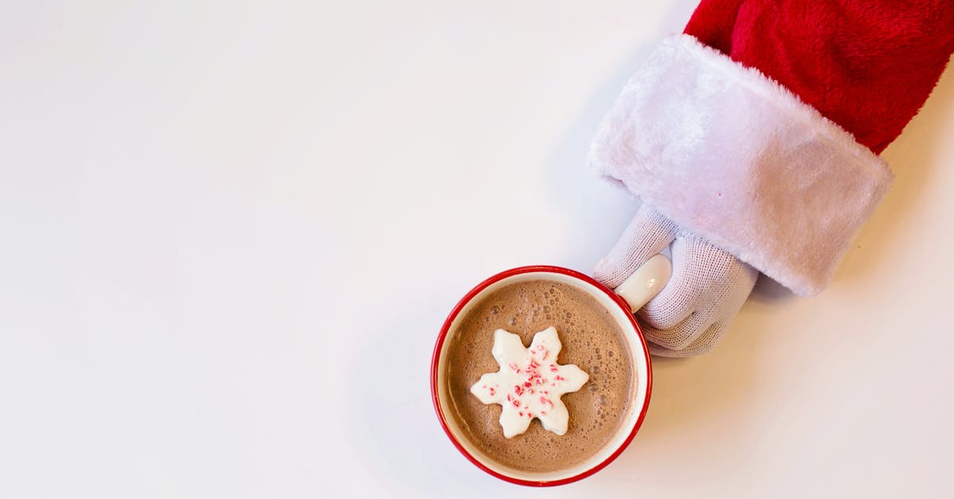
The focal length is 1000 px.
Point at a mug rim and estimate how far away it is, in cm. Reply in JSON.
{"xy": [518, 272], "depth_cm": 46.7}
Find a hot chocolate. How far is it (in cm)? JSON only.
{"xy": [578, 349], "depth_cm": 48.0}
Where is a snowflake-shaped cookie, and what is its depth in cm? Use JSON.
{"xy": [529, 383], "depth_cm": 47.0}
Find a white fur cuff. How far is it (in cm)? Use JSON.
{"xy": [741, 163], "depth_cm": 45.8}
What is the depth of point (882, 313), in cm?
52.4
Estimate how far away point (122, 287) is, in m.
0.533
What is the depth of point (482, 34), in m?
0.535
